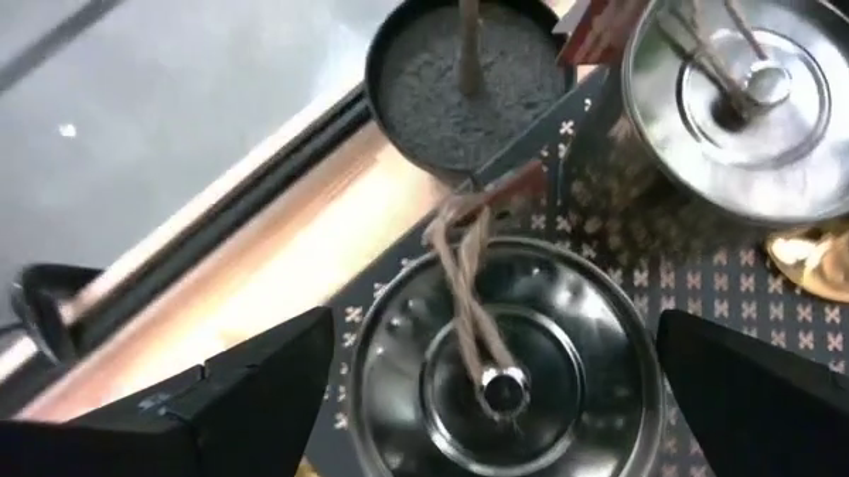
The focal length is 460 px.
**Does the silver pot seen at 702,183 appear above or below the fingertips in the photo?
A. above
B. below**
A.

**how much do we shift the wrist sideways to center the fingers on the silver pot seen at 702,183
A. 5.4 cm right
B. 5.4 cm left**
A.

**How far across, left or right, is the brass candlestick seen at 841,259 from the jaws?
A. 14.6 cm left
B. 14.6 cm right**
B.

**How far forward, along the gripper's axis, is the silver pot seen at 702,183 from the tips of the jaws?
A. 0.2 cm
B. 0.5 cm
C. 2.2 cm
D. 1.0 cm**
C.

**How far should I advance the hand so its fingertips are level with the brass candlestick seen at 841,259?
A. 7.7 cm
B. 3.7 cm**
A.

